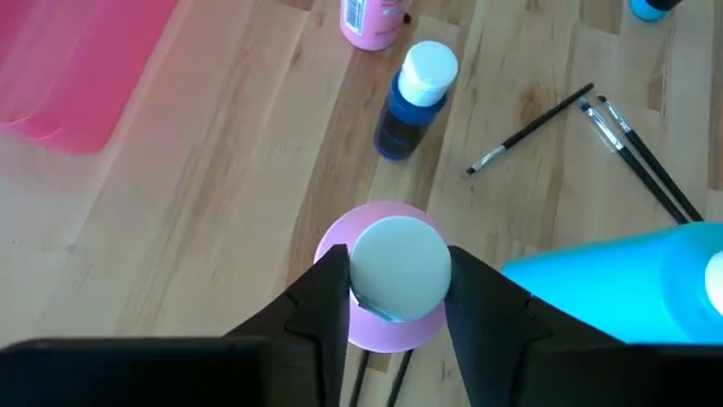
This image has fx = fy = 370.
Say the depth of the tiny blue bottle at (409,107). Answer in a sentence.
The tiny blue bottle at (409,107) is at a depth of 20.3 cm.
What's the range from the camera to the spot at (245,240)? Answer in a sentence.
The spot at (245,240) lies at roughly 25.1 cm from the camera.
What is the depth value of the spot at (119,322)? Answer in a sentence.
Measured from the camera, the spot at (119,322) is 23.1 cm away.
Quick one: depth of the spot at (211,282)? Answer in a sentence.
The distance between the lens and the spot at (211,282) is 24.2 cm.
Tell me by how much the spot at (275,127) is farther from the camera than the spot at (198,332). Answer in a sentence.
The front-to-back separation from the spot at (198,332) back to the spot at (275,127) is 3.8 cm.
From this vantage point, how far off is the spot at (68,260)? Answer in a sentence.
The camera sees the spot at (68,260) at a depth of 23.6 cm.
Please tell me the depth of the spot at (112,19) as seen from the camera. Answer in a sentence.
In this image, the depth of the spot at (112,19) is roughly 22.4 cm.
